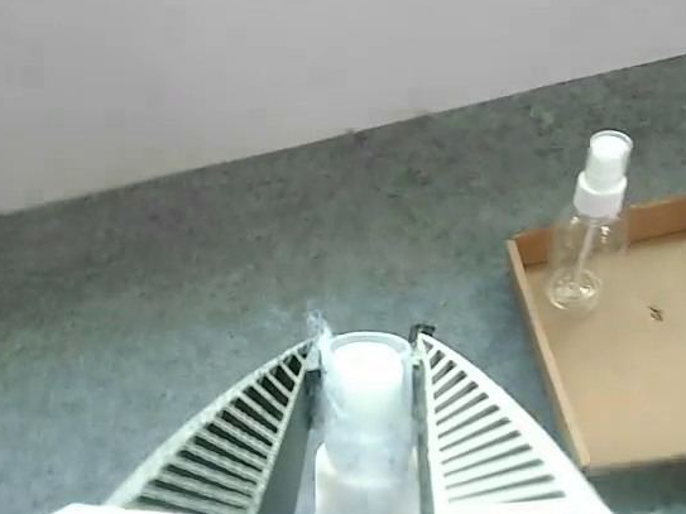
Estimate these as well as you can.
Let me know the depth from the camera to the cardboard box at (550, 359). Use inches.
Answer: 13.1 inches
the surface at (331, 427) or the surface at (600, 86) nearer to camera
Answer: The surface at (331, 427)
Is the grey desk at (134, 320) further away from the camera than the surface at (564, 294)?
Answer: Yes
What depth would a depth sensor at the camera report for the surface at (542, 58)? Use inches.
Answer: 18.3 inches
